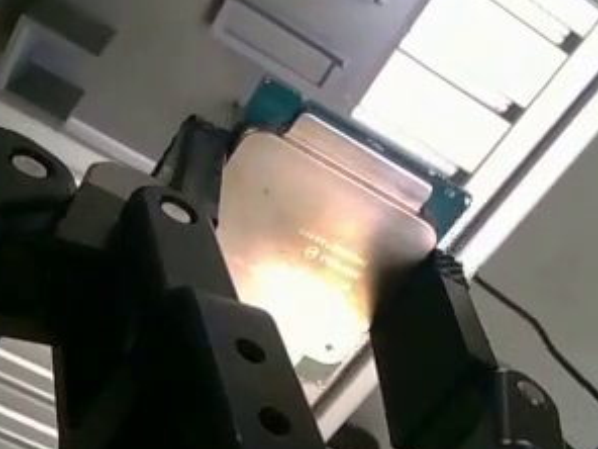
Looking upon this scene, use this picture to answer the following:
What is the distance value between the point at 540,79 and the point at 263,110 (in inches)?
10.39

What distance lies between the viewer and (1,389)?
17.86 inches

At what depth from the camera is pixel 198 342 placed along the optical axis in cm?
8.3

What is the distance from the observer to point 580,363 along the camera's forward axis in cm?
149.8

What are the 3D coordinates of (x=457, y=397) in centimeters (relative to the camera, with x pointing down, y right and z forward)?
(2.8, 2.5, 12.6)

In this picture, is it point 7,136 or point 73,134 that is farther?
point 73,134

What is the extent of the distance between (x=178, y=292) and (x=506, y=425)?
0.158 ft

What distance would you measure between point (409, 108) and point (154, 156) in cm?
12.1

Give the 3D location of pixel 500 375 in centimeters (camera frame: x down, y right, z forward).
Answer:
(2.3, 3.0, 12.0)

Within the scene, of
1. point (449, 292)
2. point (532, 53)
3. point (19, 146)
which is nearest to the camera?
point (19, 146)

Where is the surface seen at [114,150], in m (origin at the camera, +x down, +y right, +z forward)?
(-0.035, -0.088, 0.382)

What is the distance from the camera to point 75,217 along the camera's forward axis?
4.17 inches

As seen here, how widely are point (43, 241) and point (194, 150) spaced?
0.04 m

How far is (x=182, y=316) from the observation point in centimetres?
8.7

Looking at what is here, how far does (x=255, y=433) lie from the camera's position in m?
0.07

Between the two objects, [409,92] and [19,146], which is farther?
[409,92]

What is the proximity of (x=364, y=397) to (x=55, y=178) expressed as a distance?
404mm

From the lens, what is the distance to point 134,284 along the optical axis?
0.10 meters

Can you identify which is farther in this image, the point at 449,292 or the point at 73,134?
the point at 73,134

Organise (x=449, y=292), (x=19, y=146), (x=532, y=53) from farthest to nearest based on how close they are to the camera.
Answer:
(x=532, y=53)
(x=449, y=292)
(x=19, y=146)

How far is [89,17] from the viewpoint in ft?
1.13

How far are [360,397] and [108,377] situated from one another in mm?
366

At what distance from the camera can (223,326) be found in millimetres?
86
